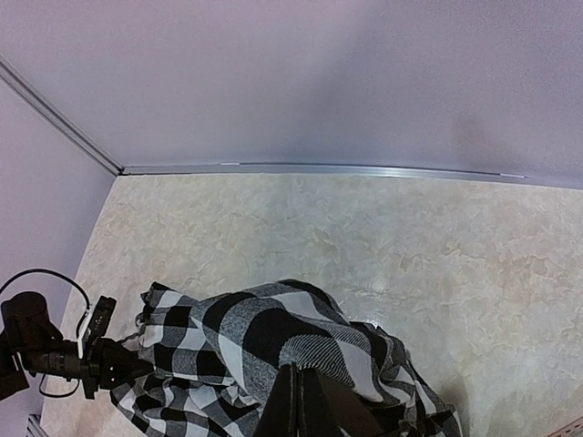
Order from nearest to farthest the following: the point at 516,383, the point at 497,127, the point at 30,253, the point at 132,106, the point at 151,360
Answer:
the point at 516,383 → the point at 497,127 → the point at 151,360 → the point at 132,106 → the point at 30,253

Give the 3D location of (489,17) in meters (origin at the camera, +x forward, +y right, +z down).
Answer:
(0.220, 0.194, -0.197)

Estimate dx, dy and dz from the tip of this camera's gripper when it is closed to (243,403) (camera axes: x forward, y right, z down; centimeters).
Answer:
(26.2, -6.6, 19.3)

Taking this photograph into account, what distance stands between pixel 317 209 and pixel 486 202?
267mm

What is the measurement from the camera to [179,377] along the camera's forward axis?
0.379 meters

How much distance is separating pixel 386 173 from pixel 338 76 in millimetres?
188

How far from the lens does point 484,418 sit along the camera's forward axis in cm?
27.9

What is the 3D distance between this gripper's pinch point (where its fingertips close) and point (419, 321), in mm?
329

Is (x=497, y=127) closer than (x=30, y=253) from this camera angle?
Yes

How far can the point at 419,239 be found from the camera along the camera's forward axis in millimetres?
416

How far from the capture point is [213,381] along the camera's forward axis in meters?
0.365

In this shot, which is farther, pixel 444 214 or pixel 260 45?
pixel 444 214

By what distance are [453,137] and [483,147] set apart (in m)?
0.050

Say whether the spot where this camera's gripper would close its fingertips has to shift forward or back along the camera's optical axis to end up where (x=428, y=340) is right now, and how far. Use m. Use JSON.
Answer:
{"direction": "forward", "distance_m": 0.259}

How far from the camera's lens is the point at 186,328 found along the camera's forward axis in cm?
41.7

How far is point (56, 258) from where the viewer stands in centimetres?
61.4

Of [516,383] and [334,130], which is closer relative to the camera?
[516,383]

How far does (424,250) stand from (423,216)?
0.177ft

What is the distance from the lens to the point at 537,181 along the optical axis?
0.383 m

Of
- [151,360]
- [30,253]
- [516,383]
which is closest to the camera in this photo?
[516,383]

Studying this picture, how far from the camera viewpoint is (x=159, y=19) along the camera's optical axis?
1.036 feet

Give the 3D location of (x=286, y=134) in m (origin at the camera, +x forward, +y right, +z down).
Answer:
(0.487, -0.010, -0.133)

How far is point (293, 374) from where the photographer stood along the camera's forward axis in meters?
0.083

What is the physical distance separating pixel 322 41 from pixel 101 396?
2.299 ft

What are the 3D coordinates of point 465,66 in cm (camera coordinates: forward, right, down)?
(28.2, 19.4, -16.9)

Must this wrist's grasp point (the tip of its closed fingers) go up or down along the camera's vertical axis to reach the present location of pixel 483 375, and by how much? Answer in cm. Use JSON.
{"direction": "down", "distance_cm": 14.6}

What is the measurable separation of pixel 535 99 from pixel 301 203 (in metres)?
0.382
